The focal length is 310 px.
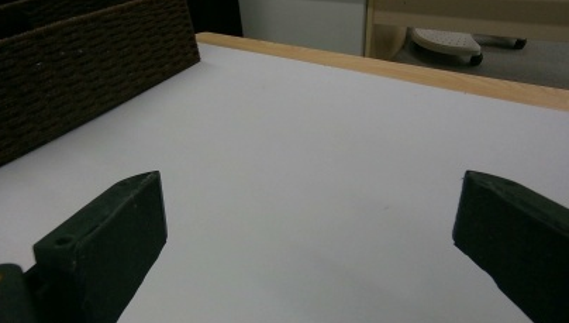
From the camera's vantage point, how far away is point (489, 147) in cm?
30.1

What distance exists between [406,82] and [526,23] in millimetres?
1037

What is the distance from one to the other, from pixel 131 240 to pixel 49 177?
1.137 ft

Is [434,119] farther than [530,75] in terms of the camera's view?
No

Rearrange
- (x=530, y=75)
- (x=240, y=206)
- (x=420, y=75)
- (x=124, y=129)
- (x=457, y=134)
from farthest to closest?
1. (x=530, y=75)
2. (x=420, y=75)
3. (x=124, y=129)
4. (x=457, y=134)
5. (x=240, y=206)

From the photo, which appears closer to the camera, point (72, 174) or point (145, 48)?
point (72, 174)

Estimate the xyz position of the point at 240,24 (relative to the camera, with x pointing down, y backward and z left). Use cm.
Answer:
(-68.5, -152.7, 22.3)

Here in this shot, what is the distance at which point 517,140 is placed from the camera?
30.5cm

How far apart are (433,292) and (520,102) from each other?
30.0 centimetres

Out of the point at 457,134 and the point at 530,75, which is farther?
the point at 530,75

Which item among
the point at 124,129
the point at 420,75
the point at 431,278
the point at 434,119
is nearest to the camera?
the point at 431,278

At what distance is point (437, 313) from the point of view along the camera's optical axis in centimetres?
19.2

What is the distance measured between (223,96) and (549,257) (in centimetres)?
41.5

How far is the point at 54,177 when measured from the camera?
33.8cm

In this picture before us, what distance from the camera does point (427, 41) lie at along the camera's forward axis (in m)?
1.668

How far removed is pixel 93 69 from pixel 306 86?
290 millimetres

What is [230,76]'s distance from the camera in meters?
0.486

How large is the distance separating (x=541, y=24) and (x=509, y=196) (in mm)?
1385

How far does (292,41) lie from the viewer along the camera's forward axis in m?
1.663

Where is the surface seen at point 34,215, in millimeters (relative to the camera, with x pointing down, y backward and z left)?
(52, -295, 245)

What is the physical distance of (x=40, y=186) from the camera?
32.8cm

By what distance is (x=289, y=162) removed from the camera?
316mm

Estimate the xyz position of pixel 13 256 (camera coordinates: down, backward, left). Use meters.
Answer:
(0.081, -0.260, 0.234)
